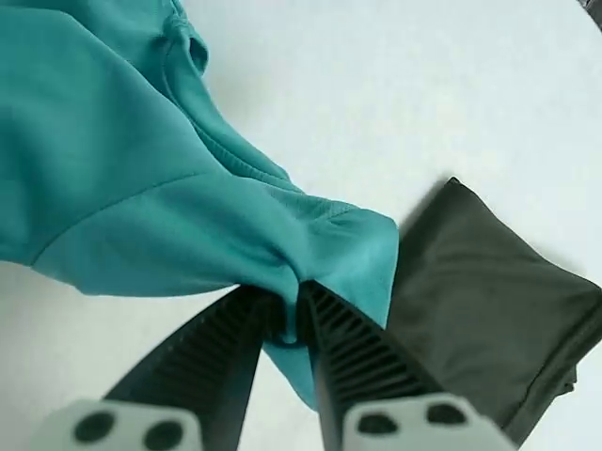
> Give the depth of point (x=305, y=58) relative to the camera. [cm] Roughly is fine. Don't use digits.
Twenty-eight centimetres.
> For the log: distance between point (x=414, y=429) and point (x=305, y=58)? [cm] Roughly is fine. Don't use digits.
Twenty-six centimetres.
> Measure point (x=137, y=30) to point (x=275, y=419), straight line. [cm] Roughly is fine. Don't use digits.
Twenty-five centimetres.
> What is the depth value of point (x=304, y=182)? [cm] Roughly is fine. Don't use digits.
Twenty-nine centimetres.
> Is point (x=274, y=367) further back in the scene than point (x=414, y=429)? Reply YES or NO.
YES.
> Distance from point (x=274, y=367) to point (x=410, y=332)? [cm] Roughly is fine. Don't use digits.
Nine centimetres.
